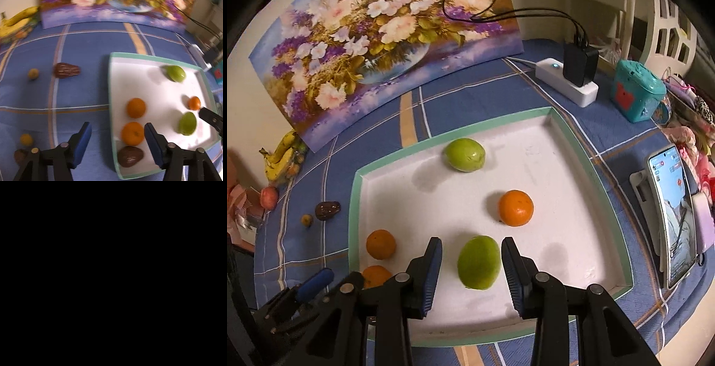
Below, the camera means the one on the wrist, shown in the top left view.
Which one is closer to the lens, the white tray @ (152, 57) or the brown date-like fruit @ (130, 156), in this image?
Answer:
The brown date-like fruit
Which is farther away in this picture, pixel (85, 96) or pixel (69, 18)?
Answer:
Pixel (69, 18)
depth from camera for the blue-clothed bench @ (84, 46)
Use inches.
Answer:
9.7 in
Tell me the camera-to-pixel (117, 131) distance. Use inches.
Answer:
6.8 in
